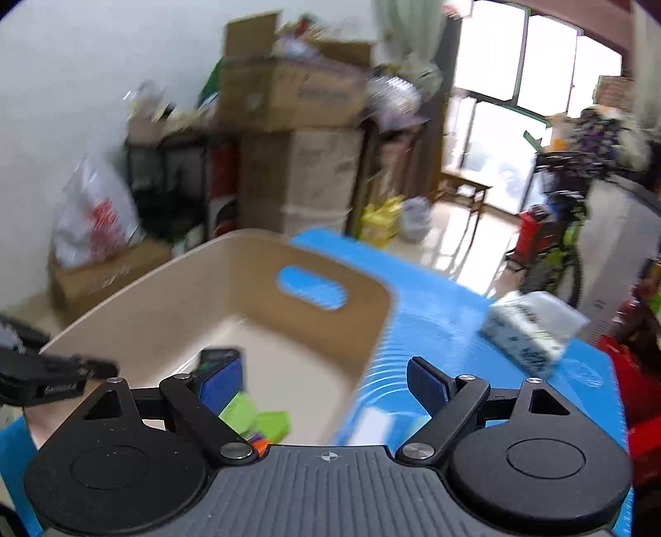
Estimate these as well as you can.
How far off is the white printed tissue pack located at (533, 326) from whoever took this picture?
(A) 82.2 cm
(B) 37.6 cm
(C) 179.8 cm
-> (B) 37.6 cm
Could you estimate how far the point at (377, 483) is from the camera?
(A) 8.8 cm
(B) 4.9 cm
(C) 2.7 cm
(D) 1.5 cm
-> (B) 4.9 cm
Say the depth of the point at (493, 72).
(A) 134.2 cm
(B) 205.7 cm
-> (B) 205.7 cm
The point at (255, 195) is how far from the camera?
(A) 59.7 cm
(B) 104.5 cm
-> (B) 104.5 cm
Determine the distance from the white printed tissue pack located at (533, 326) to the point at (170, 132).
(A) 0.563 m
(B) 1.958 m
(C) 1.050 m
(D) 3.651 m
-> (C) 1.050 m
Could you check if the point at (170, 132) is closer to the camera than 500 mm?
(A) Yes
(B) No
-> (B) No
